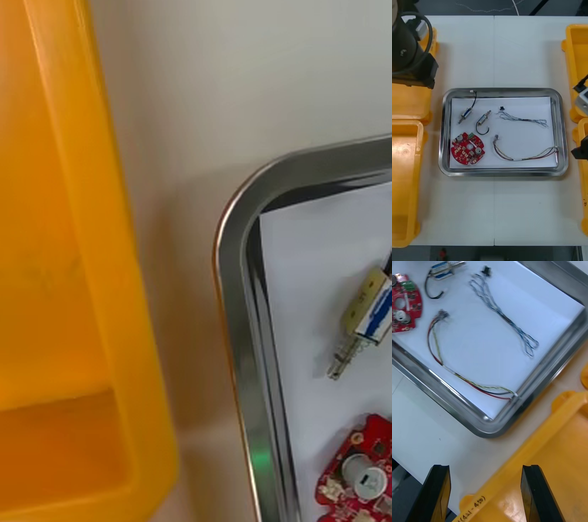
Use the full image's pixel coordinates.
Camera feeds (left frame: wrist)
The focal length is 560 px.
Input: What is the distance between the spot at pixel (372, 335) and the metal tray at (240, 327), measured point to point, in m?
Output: My estimate is 0.066 m.
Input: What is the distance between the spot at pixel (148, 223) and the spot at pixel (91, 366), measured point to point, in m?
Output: My estimate is 0.070 m.
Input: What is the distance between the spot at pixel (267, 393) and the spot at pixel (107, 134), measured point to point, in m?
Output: My estimate is 0.130 m.
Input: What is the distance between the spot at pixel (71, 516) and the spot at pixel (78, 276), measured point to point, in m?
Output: My estimate is 0.095 m.
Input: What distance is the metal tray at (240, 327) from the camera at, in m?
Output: The metal tray at (240, 327) sits about 0.217 m away.
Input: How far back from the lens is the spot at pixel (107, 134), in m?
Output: Roughly 0.158 m.
